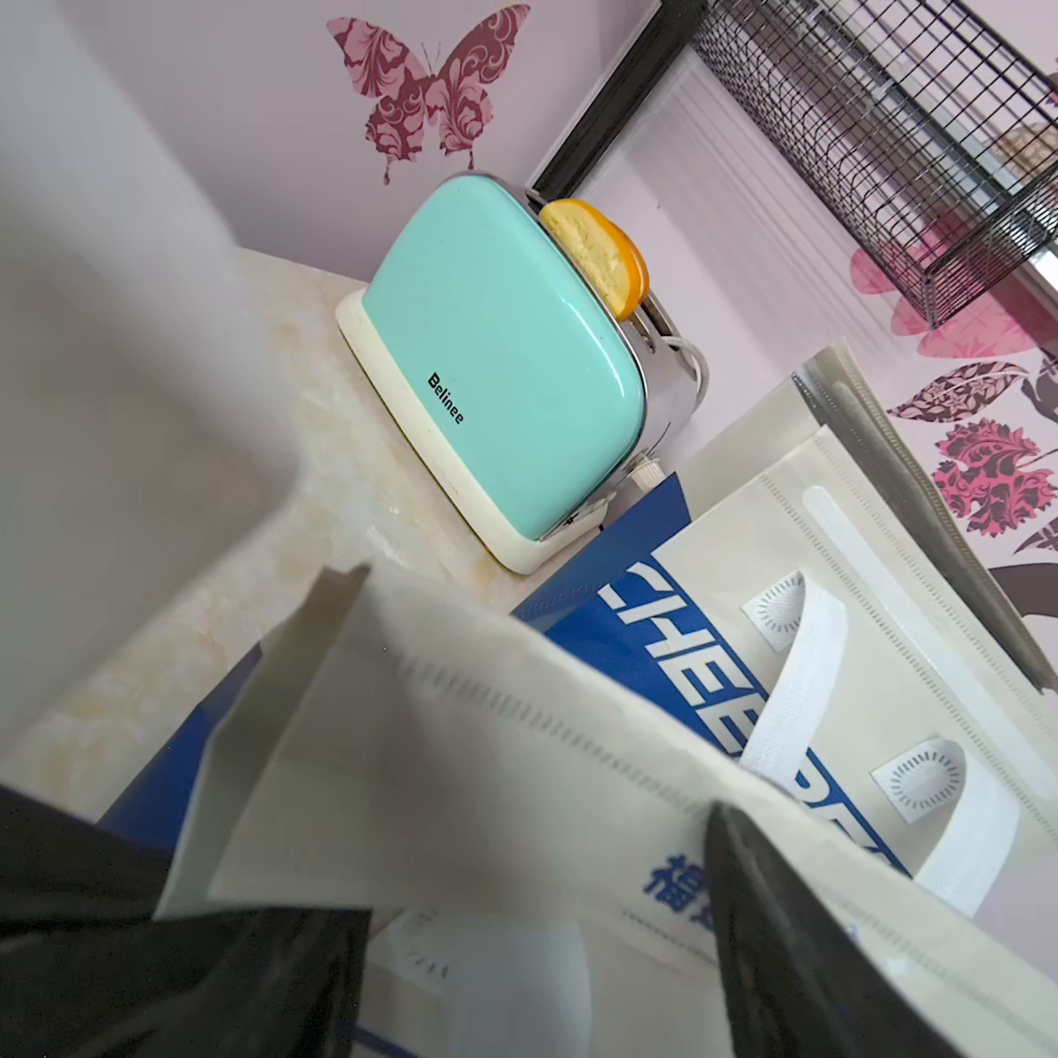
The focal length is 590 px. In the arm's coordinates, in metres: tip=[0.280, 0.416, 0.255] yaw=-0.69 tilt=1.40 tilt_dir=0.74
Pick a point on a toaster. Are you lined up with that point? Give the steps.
Toaster: at (539, 398)
Where the gripper would land if lowered straight down: (542, 847)
Error right in the image ≈ 0.073 m
Error up in the image ≈ 0.345 m
Image right, in the arm's axes = (cos(yaw), sin(yaw)) = (cos(-0.69), sin(-0.69)) = (0.771, -0.637)
Image up, in the arm's axes = (-sin(yaw), cos(yaw)) = (0.637, 0.771)
Move = error right × image right + error up × image up = 0.073 × (0.771, -0.637) + 0.345 × (0.637, 0.771) = (0.276, 0.219) m
New position = tip + move = (0.280, 0.416) + (0.276, 0.219) = (0.556, 0.635) m
Distance to move = √(0.276² + 0.219²) = 0.352 m
Lined up (within 0.02 m)? 0.352 ≥ 0.02, so no
